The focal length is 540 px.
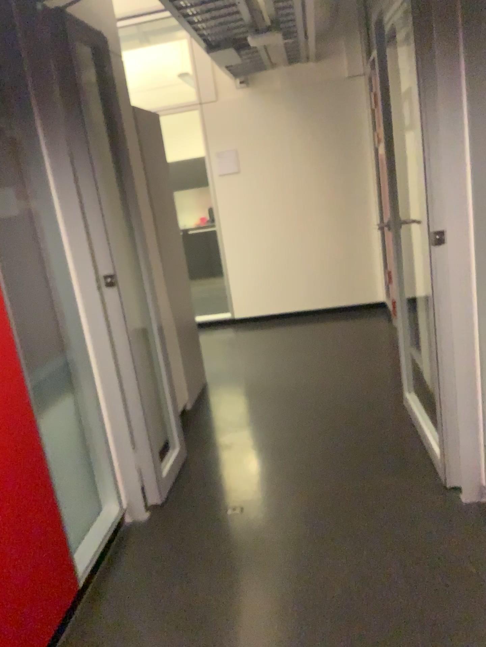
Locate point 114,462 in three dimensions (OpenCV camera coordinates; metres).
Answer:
(-0.55, 0.63, 2.35)

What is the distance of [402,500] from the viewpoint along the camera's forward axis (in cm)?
225

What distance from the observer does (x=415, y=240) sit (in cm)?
307

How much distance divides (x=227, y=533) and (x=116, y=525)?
0.51 meters

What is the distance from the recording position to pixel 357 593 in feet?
5.89

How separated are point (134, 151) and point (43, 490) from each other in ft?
5.94

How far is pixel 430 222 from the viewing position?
78.8 inches

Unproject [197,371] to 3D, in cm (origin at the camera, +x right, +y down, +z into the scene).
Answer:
(-30, 38, 371)

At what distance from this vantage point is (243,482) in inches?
101

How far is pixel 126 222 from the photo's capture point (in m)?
2.57

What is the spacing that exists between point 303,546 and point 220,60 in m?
3.19

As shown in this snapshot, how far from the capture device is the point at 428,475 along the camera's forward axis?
7.88 ft

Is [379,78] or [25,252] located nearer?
[25,252]

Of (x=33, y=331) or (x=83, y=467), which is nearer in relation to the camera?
(x=33, y=331)

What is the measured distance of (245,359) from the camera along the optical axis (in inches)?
174

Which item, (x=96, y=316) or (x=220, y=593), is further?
(x=96, y=316)

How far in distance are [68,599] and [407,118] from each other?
2.64 metres

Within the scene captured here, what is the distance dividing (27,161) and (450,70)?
4.98 ft

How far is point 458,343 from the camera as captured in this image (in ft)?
6.70

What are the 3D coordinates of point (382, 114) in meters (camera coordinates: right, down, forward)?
(0.73, -1.06, 2.83)

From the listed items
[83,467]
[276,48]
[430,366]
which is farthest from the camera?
[276,48]

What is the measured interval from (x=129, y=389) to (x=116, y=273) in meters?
0.52

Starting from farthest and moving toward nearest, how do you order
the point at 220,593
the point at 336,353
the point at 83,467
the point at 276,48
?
1. the point at 336,353
2. the point at 276,48
3. the point at 83,467
4. the point at 220,593
